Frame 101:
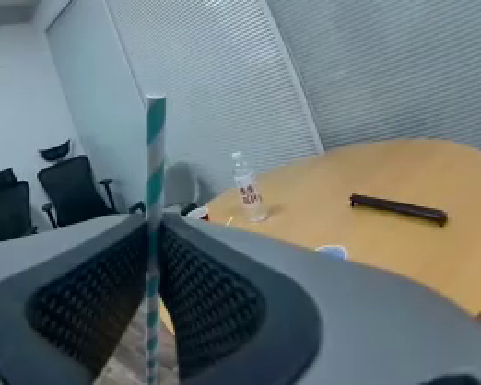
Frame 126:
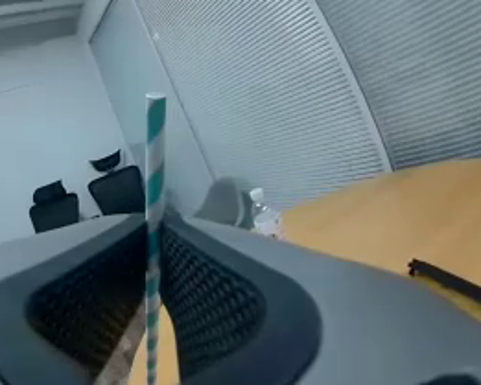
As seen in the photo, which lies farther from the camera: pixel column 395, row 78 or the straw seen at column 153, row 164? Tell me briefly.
I think pixel column 395, row 78.
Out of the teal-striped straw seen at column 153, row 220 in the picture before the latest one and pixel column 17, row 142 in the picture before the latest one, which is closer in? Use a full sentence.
The teal-striped straw seen at column 153, row 220 in the picture before the latest one is closer to the camera.
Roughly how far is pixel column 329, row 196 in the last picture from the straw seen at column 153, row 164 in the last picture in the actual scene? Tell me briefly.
About 3.4 feet.
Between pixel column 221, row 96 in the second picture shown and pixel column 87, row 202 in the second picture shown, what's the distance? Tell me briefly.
Around 6.0 feet.
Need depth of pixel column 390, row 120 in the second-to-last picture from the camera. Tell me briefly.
Roughly 4.1 feet.
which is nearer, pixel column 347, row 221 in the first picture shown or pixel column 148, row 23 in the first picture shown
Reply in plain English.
Pixel column 347, row 221 in the first picture shown, by the look of it.
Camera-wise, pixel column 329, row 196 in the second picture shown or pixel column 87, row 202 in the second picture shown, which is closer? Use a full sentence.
Pixel column 329, row 196 in the second picture shown is nearer the lens.
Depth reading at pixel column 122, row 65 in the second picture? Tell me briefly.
Estimated at 6.6 feet.
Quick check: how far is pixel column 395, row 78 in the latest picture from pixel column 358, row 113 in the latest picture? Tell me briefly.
I'd say 0.7 feet.
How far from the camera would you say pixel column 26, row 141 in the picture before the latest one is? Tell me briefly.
It's about 7.1 feet away.
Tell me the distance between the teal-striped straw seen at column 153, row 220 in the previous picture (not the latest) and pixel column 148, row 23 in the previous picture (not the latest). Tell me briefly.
Around 6.0 feet, point to point.
